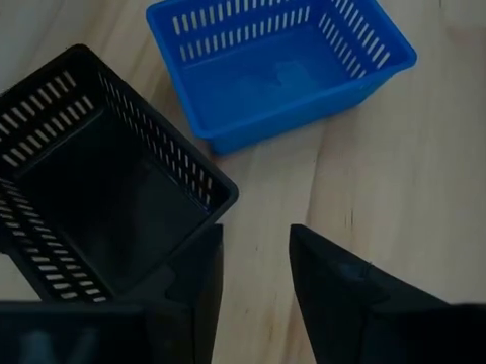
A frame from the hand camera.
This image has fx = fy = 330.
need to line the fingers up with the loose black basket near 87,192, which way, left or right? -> left
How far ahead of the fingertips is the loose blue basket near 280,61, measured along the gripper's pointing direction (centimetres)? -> 20.3 cm
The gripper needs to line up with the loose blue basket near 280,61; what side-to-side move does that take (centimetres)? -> right: 3.1 cm
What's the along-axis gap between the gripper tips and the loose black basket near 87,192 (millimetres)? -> 126 mm
